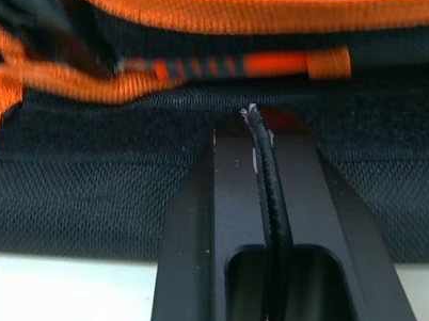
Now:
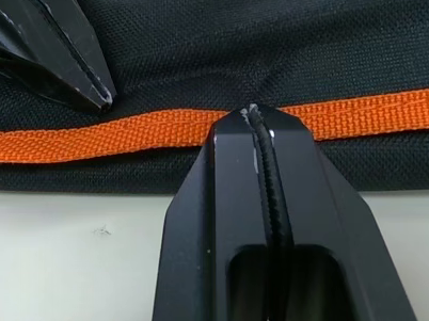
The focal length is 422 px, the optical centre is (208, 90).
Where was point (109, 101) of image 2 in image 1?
moved
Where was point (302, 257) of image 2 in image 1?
on the gripper
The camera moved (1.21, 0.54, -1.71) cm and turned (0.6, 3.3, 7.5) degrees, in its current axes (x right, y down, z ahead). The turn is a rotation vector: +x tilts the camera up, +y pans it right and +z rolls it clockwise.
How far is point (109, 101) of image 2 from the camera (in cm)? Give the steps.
In image 1: it moved, so can't triangulate
Estimated depth ≈ 10.7 cm
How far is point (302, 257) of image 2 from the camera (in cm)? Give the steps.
In image 1: it moves with the camera, so can't triangulate
Estimated depth ≈ 5.8 cm
